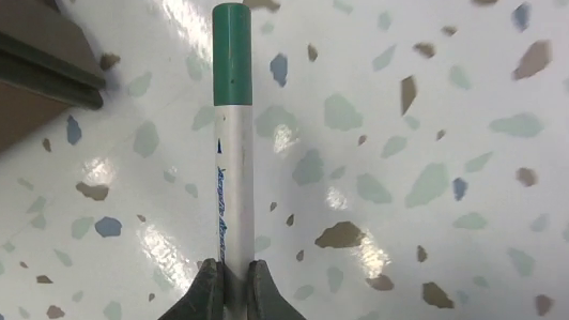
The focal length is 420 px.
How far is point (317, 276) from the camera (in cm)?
22.5
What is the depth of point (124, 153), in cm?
23.1
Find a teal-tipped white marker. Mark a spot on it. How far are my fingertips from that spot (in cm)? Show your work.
Where the fingertips would meet: pixel (236, 268), depth ≈ 14.9 cm
Teal-tipped white marker: pixel (230, 17), depth ≈ 12.6 cm
Forward = object depth − fingertip depth = 12.6 − 14.9 = -2.3 cm
Right of the fingertips ≈ -0.2 cm
Down from the fingertips ≈ -7.8 cm
Straight-line distance = √(forward² + right² + down²) = √((-2.3)² + (-0.2)² + (-7.8)²) = 8.1 cm
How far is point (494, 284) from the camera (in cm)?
21.4
